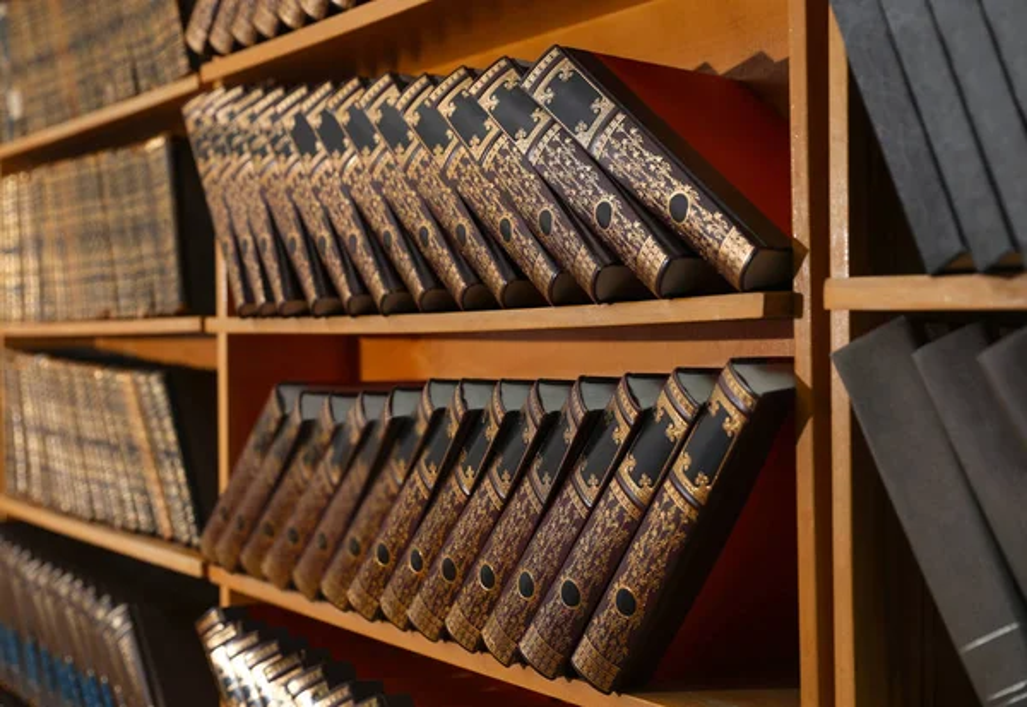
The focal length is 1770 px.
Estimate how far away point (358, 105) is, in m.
1.824
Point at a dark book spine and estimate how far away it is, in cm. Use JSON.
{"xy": [608, 536], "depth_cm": 155.4}
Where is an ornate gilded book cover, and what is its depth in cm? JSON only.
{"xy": [685, 526], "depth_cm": 149.1}
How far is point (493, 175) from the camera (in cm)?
165.5
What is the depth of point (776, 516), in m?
1.629
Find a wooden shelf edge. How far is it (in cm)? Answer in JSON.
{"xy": [531, 319], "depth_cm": 167.3}
